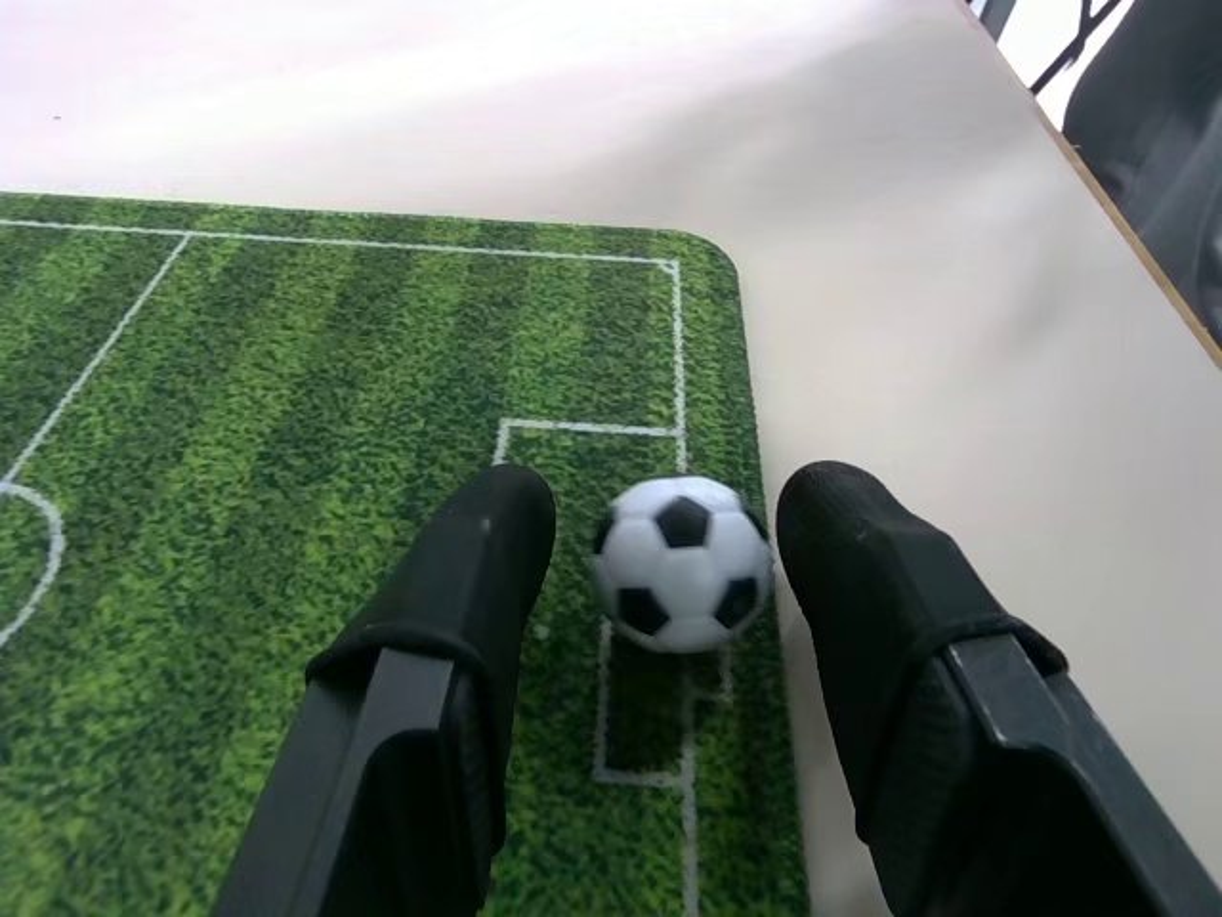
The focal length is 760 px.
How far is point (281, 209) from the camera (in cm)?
18.1
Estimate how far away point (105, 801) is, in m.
0.092
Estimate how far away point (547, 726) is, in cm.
9.7
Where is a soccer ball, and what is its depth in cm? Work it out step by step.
Location: (680, 545)
Opposite edges: (592, 564), (770, 564)
Size in the image = 770 - 592 = 178 px
Physical size ≈ 2.3 cm
Distance = focal length * physical size / size in the image = 760 * 2.3 / 178 = 9.8 cm
